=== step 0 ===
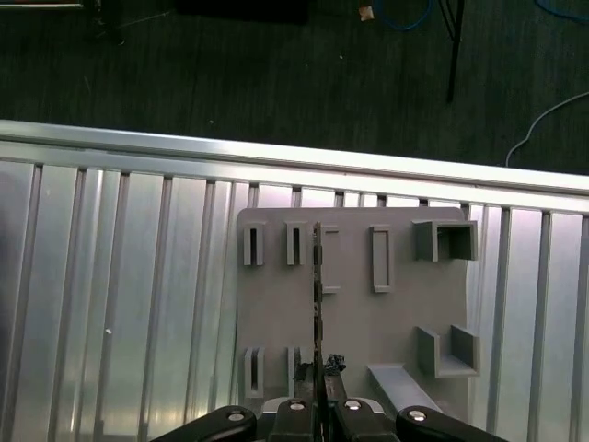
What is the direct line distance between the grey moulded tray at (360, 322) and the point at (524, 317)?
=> Around 6.2 inches
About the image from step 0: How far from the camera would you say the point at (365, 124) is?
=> Around 46.1 inches
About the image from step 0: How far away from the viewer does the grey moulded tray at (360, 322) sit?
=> Around 12.9 inches
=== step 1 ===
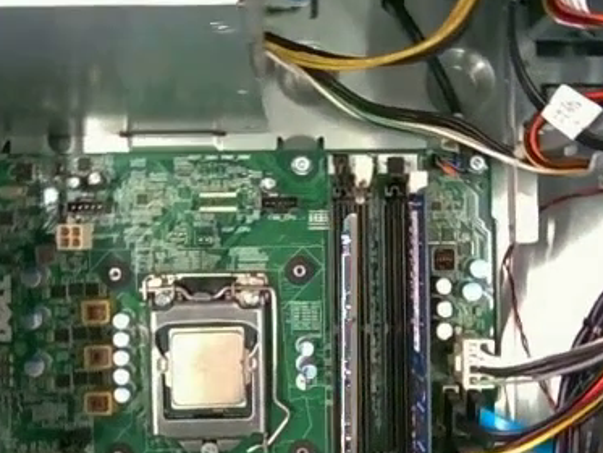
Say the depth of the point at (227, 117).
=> Around 9.4 inches
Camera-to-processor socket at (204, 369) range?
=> Around 10.1 inches
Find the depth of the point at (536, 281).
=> Around 11.0 inches
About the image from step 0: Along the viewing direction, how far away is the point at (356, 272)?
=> Around 12.9 inches
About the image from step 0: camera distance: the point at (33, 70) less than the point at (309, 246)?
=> Nope
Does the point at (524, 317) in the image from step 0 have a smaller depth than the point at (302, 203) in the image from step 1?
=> Nope
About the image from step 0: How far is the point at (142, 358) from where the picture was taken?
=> Around 12.9 inches
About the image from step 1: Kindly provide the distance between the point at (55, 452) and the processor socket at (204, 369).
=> Around 2.8 inches
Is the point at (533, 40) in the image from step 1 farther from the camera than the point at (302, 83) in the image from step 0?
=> Nope
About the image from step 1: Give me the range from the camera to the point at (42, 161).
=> Around 10.4 inches
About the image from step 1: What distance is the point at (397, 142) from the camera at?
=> Around 10.7 inches
